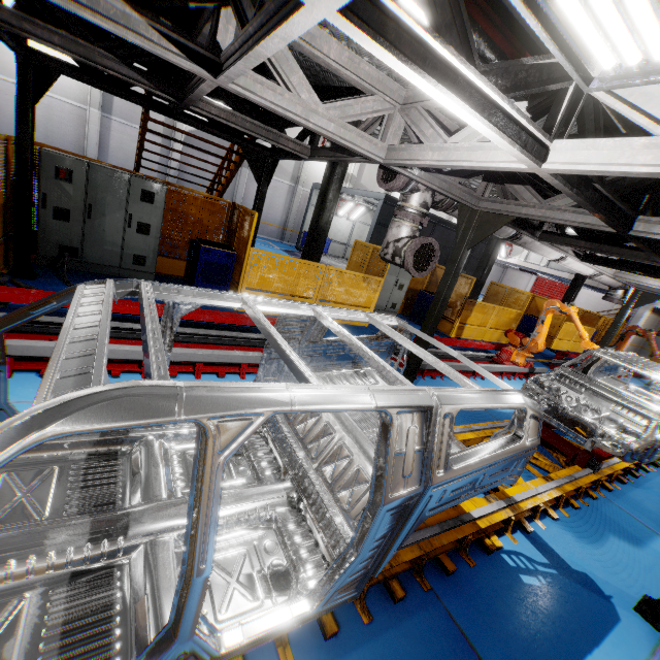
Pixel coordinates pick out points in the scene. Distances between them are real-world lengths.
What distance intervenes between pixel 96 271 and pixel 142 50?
4.69m

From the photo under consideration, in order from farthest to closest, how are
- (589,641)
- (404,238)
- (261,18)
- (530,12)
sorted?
(404,238) > (589,641) > (261,18) > (530,12)

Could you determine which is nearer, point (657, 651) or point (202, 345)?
point (657, 651)

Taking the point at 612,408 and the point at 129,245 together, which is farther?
the point at 129,245

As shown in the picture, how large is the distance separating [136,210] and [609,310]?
118 ft

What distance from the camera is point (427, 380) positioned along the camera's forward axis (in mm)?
7309

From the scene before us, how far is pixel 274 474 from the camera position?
2.88 metres

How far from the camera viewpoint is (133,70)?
4.17 metres

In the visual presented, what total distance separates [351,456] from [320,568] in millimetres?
756

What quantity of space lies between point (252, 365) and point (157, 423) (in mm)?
4073

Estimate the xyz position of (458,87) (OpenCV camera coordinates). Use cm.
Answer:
(75, -142, 193)

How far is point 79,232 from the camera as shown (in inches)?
266

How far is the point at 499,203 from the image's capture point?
193 inches

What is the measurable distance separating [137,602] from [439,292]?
5188 millimetres

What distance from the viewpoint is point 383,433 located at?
67.7 inches

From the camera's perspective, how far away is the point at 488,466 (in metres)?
2.17

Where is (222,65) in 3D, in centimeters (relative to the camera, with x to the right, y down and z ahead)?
(-96, -237, 295)

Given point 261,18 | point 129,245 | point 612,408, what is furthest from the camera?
point 129,245

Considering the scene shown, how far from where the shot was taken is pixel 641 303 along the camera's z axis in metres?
9.50

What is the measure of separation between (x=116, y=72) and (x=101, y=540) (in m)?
5.08

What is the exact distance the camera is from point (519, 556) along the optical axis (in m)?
3.41

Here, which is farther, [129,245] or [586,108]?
[129,245]

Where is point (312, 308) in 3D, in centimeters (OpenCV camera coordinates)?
(-15, -18, 283)
